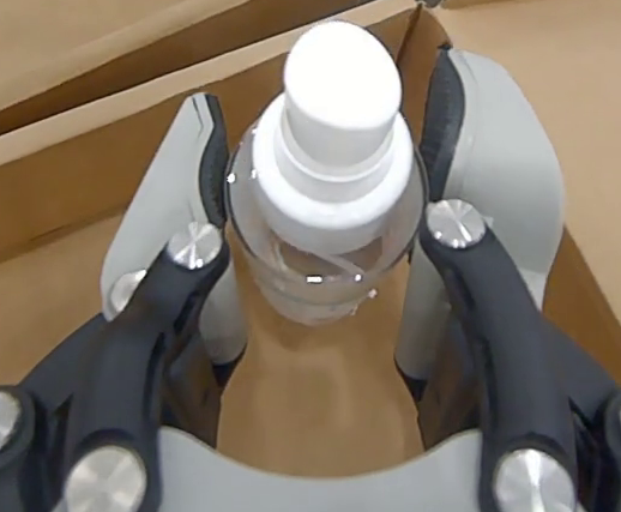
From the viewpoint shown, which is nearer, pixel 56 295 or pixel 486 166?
pixel 486 166

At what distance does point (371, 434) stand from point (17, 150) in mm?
140

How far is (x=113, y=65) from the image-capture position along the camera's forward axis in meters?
0.159

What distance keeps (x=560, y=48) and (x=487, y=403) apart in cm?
13.7

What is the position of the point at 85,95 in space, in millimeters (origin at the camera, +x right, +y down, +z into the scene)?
(-67, -46, 164)

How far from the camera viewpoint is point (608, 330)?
0.490 feet

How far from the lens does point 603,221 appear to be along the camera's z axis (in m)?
0.153

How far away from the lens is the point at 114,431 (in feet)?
0.234

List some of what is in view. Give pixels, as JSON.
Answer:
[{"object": "bottle", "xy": [330, 161]}]

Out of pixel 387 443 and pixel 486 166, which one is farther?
pixel 387 443

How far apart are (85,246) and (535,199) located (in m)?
0.169

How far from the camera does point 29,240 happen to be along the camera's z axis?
211 mm

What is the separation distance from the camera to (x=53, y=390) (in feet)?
0.279

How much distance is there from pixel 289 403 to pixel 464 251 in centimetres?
13.5

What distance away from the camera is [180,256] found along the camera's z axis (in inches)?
3.59

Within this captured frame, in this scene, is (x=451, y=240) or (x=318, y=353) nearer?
(x=451, y=240)

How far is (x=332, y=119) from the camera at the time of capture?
3.02 inches

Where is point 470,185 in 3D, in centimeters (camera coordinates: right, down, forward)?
(2.7, -1.2, 9.9)
